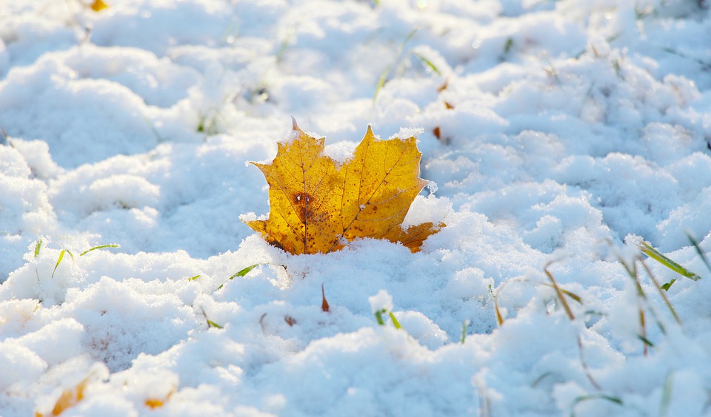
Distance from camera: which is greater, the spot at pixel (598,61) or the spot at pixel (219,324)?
the spot at pixel (598,61)
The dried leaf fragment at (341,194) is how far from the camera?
0.417 m
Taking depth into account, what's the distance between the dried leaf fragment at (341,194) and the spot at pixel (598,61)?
0.256 m
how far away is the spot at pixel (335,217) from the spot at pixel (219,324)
0.086 m
